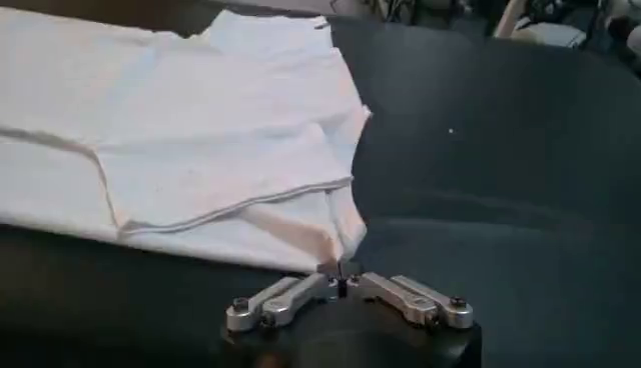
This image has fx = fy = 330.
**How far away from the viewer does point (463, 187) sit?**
Approx. 11.8 in

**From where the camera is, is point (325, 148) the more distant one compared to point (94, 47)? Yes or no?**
No

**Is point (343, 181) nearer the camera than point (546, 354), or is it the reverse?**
Point (546, 354)

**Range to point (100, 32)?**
Approx. 18.7 in

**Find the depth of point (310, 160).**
Approx. 11.8 in

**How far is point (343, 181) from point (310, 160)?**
Approx. 1.5 in

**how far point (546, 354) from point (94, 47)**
Approx. 23.4 in

